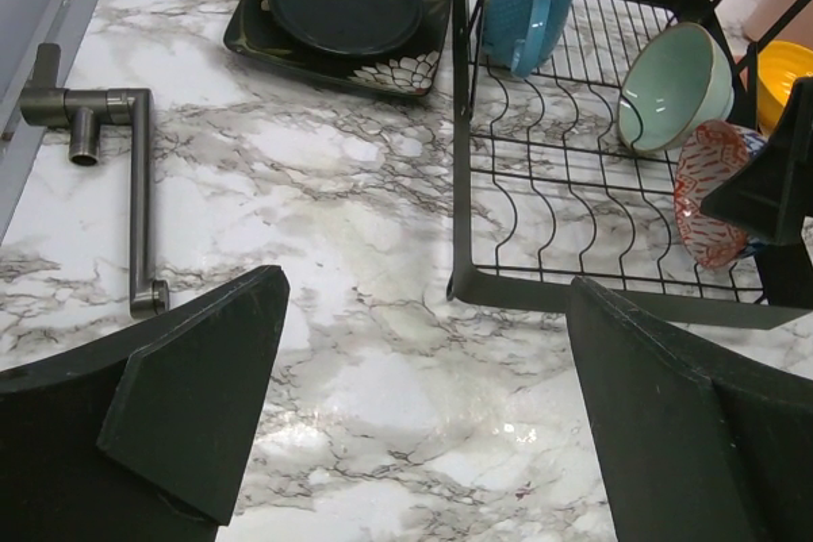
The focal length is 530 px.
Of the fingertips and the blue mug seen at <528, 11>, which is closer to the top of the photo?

The blue mug seen at <528, 11> is nearer the top of the photo than the fingertips.

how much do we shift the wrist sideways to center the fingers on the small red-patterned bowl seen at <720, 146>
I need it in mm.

Maybe 235 millimeters right.

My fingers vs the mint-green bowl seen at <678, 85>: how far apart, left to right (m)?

Probably 0.23 meters right.

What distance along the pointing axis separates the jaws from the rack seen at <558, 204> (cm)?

The rack seen at <558, 204>: 24 centimeters.

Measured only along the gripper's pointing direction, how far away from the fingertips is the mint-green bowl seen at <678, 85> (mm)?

The mint-green bowl seen at <678, 85> is 334 millimeters ahead.

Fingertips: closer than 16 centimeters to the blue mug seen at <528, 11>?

no

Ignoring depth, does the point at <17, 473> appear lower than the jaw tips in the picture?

Yes.

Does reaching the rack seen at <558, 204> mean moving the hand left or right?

Going by the photo, right.

